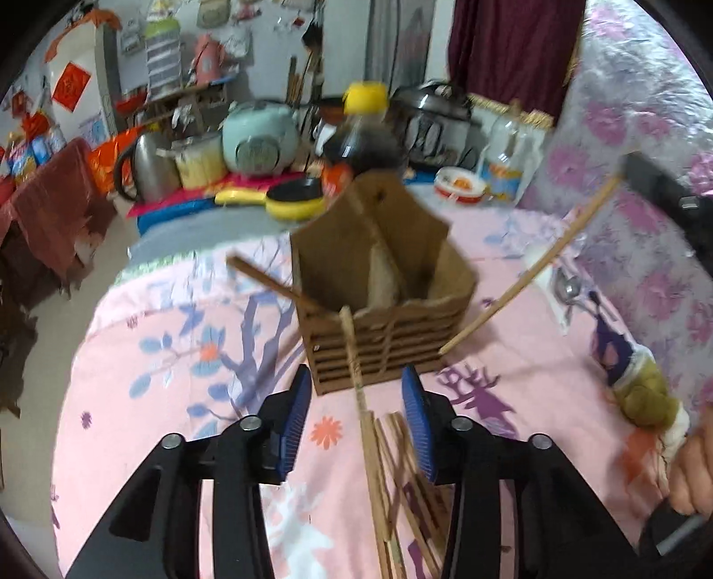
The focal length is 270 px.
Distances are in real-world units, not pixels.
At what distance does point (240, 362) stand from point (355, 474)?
0.568 ft

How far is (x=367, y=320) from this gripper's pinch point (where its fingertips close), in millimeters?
81

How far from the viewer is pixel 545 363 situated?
0.962 ft

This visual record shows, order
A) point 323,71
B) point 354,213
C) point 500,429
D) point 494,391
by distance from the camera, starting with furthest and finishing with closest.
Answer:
point 323,71 → point 494,391 → point 500,429 → point 354,213

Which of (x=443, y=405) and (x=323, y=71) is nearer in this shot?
(x=443, y=405)

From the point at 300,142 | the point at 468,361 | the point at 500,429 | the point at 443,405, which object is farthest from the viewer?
the point at 300,142

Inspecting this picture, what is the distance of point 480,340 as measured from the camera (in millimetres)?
317

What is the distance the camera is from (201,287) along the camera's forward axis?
0.367 m

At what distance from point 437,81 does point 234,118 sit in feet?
1.973

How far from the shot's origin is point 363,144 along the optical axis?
19.1 cm

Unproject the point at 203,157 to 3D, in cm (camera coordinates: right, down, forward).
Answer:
(-42.2, -39.8, 58.4)

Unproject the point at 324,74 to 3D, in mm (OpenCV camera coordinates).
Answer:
(-240, -1619, 1431)

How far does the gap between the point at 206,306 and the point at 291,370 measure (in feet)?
0.556

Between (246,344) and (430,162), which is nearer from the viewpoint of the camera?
(246,344)

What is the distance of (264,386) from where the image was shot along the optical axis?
0.270 metres

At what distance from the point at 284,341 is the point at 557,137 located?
27.82 inches

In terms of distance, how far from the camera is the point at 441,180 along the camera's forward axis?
0.553 m

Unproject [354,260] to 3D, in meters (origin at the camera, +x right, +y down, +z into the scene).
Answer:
(-0.004, -0.036, 0.235)

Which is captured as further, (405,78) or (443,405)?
(405,78)

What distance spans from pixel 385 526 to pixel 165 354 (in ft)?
1.046

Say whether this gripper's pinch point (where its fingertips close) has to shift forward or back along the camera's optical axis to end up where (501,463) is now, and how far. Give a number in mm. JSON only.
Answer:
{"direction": "back", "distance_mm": 69}

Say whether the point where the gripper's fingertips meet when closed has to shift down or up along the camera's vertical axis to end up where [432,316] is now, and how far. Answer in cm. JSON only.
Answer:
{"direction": "up", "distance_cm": 2.3}

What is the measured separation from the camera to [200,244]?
47.7 centimetres

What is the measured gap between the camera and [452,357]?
305 millimetres

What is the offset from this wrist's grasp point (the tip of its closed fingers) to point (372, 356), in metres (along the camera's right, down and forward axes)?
(0.013, 0.013, 0.113)

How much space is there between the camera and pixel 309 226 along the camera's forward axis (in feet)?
0.682

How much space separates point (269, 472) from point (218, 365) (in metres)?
0.255
